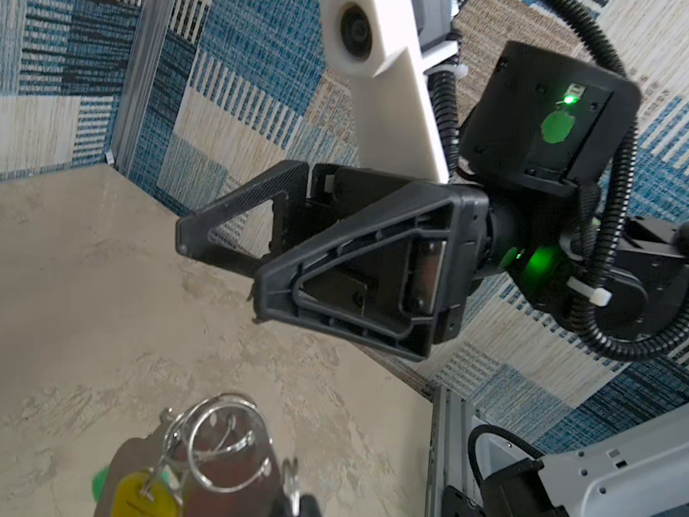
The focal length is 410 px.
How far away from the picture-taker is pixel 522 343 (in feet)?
2.35

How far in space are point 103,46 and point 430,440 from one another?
0.77 meters

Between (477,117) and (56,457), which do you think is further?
(56,457)

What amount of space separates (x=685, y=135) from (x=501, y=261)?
0.49m

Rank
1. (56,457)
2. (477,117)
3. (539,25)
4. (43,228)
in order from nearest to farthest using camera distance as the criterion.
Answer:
(477,117) → (56,457) → (43,228) → (539,25)

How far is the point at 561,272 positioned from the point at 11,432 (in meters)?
0.43

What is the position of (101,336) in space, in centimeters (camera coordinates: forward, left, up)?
(44.4, 28.2, -8.5)

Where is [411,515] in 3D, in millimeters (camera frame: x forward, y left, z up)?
(501, -77, -290)

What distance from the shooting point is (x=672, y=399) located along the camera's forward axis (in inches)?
27.12

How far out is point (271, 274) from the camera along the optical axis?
135mm

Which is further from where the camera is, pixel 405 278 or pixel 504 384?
pixel 504 384

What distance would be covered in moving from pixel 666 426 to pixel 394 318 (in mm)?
350

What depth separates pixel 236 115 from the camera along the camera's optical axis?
71.0cm

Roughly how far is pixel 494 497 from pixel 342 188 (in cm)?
36.6

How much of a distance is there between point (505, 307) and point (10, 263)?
70.4cm

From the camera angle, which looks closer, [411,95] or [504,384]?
[411,95]

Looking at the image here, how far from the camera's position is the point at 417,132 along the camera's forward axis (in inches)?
7.32

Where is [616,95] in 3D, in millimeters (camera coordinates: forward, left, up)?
(222, -128, 73)

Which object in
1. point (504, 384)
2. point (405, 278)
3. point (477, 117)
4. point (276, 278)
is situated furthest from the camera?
point (504, 384)

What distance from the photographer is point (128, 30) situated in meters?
0.66

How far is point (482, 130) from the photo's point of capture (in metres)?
0.24

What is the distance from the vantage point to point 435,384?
0.77m

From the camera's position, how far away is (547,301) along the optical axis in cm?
25.5
